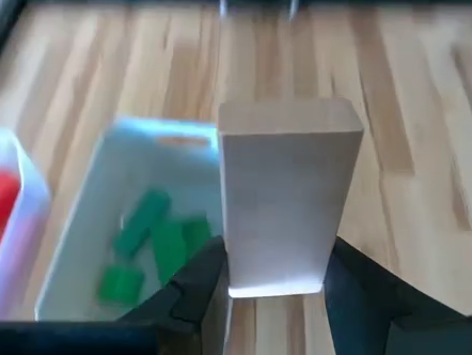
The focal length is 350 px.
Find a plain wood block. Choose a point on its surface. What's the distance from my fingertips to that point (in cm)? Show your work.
Where the fingertips would meet: at (275, 256), depth ≈ 11.0 cm
Plain wood block: at (289, 140), depth ≈ 7.0 cm
Ahead = object depth − fingertip depth = 7.0 − 11.0 = -4.0 cm
Right of the fingertips ≈ -0.1 cm
Down from the fingertips ≈ -3.0 cm
Distance = √(ahead² + right² + down²) = √((-4.0)² + (-0.1)² + (-3.0)²) = 5.0 cm
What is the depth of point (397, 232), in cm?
35.5
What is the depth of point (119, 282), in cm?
31.5
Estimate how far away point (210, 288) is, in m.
0.072
